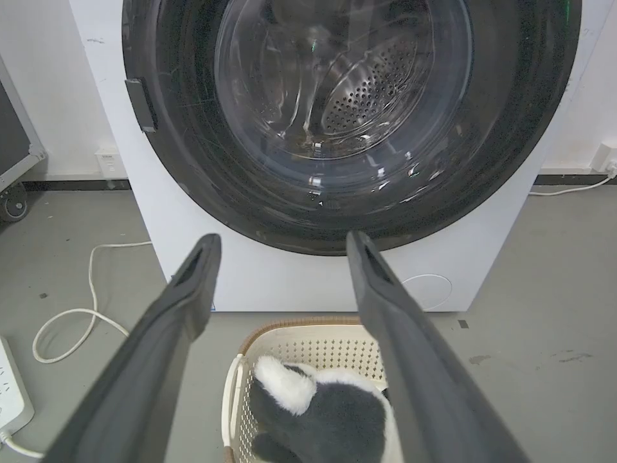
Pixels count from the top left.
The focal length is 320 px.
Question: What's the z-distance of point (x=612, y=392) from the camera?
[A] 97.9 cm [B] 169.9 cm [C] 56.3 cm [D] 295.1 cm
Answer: C

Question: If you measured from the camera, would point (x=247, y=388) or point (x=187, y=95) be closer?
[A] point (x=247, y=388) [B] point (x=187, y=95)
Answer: B

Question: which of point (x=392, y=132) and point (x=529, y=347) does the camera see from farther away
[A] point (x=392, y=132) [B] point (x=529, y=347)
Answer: B

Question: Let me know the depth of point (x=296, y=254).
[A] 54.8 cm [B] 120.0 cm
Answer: A

